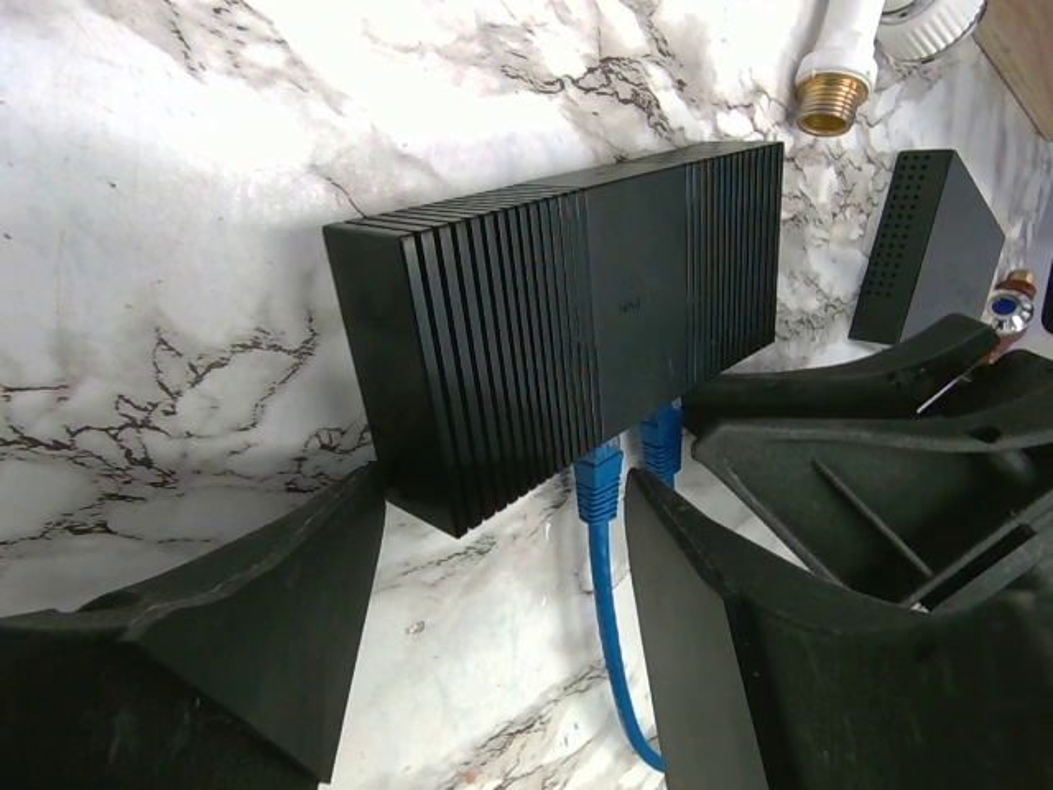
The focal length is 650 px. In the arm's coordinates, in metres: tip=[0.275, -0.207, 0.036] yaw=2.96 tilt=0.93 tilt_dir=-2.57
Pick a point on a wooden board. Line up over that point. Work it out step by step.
Wooden board: at (1014, 33)
Spot straight below the gripper: (503, 484)
Gap right in the image ≈ 0.407 m
Gap up in the image ≈ 0.158 m
Image right, in the arm's axes = (cos(yaw), sin(yaw)) = (cos(2.96), sin(2.96)) = (-0.984, 0.181)
Image up, in the arm's axes = (-sin(yaw), cos(yaw)) = (-0.181, -0.984)
Move = gap right * image right + gap up * image up = 0.407 * (-0.984, 0.181) + 0.158 * (-0.181, -0.984) = (-0.429, -0.082) m
Goal = tip + move = (0.275, -0.207) + (-0.429, -0.082) = (-0.154, -0.289) m
Distance to move = sqrt((-0.429)^2 + (-0.082)^2) = 0.437 m
Already lined up (within 0.02 m)? 0.437 >= 0.02, so no
